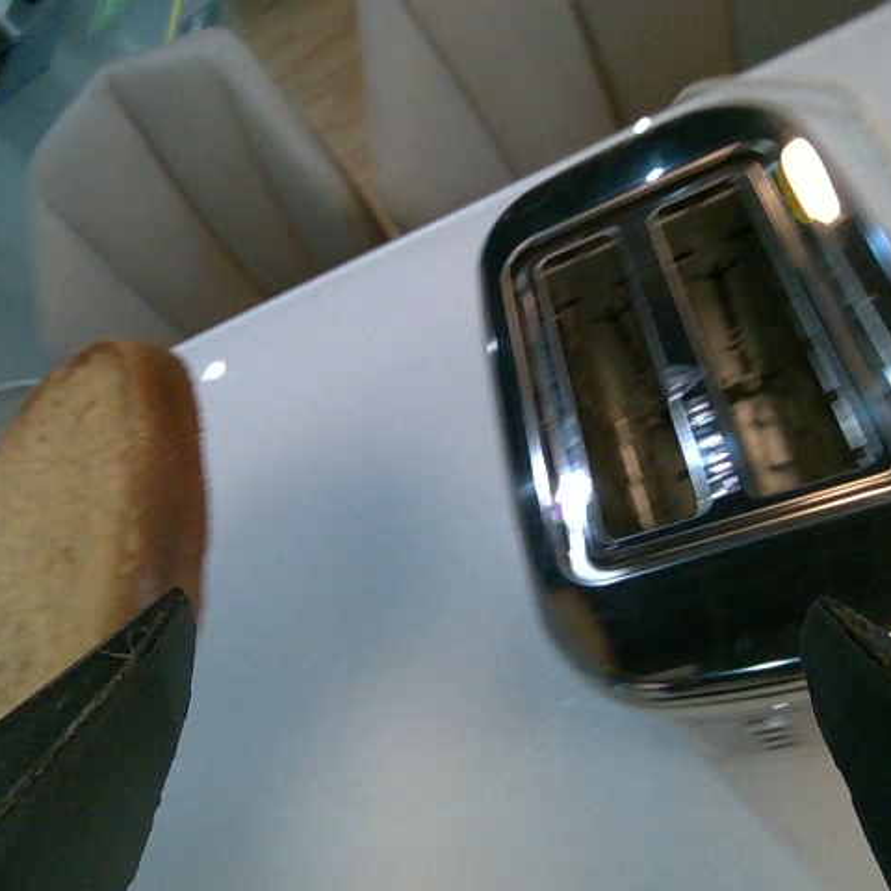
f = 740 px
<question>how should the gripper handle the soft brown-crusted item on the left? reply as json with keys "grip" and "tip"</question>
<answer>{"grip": "gentle", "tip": "hold it lightly by the edges so it doesn't get squashed"}</answer>
<question>How far in front of the tool tip does the toaster at (752,613) sit along the gripper's pointing direction, ignoring sideways offset (centimetres)? Roughly is fine. Just the number.</question>
<answer>9</answer>
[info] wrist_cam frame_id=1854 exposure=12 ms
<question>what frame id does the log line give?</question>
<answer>frame 1854</answer>
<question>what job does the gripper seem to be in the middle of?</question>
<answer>probably making toast</answer>
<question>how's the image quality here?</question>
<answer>it's a bit soft and blurry, with bright glare on the shiny metal.</answer>
